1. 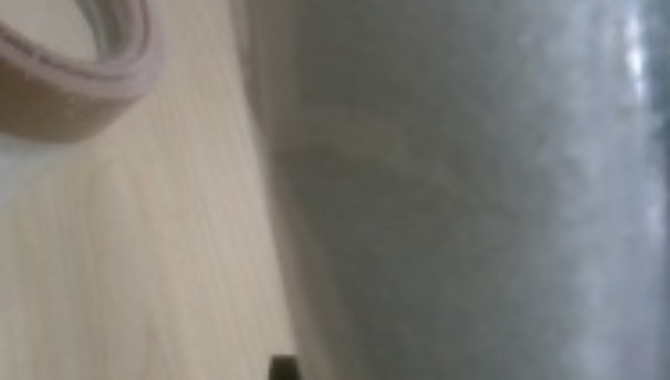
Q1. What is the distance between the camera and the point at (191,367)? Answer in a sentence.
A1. It's roughly 27.5 cm from the lens.

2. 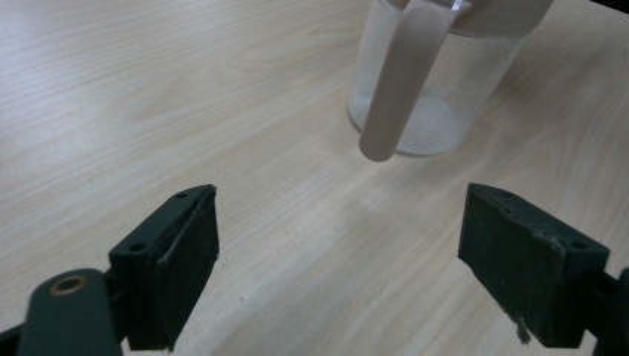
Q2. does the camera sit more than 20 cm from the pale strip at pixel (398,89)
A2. no

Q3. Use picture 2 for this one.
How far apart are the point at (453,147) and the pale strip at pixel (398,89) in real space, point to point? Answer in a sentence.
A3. It comes to 8.9 cm.

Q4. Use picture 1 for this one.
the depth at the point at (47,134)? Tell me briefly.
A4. Around 15.1 cm.

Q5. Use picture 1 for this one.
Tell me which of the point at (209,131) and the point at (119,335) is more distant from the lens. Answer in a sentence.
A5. It's the point at (209,131).

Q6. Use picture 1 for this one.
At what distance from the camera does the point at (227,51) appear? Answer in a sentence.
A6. The depth is 43.9 cm.

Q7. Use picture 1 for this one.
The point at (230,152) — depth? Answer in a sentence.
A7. It's 38.2 cm away.

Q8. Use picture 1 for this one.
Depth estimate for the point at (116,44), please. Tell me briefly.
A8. Somewhere near 17.1 cm.

